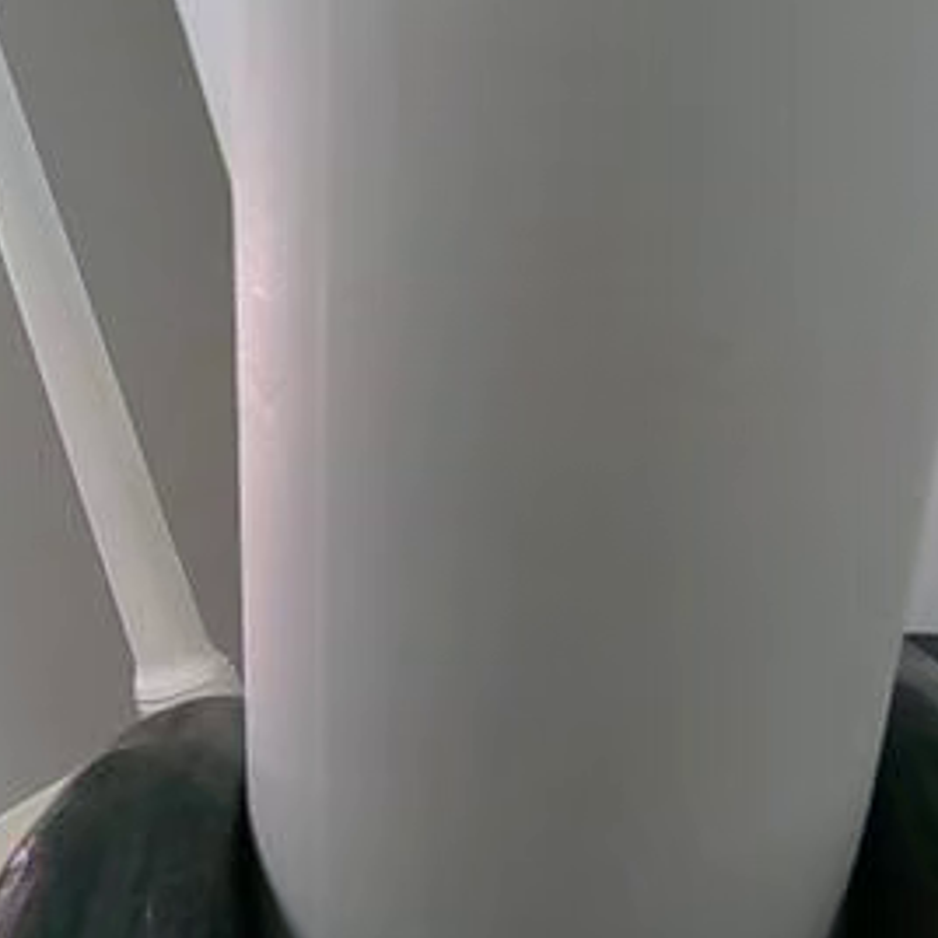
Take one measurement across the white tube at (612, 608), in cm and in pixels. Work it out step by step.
Physical size ~ 3.2 cm
Endpoints: (246, 608), (904, 608)
Size in the image = 904 - 246 = 658 px
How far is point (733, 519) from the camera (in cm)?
6.1
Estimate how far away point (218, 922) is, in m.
0.068
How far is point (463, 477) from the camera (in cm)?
6.1
